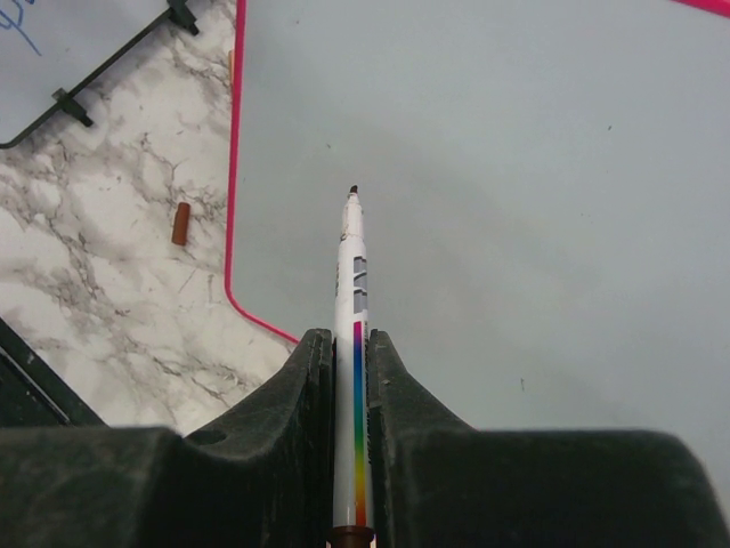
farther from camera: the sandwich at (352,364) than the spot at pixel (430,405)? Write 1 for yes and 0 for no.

I don't see a sandwich.

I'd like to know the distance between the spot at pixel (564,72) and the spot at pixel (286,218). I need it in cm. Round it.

19 cm

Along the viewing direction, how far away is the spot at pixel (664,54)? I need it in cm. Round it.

20 cm

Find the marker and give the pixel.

(354,274)

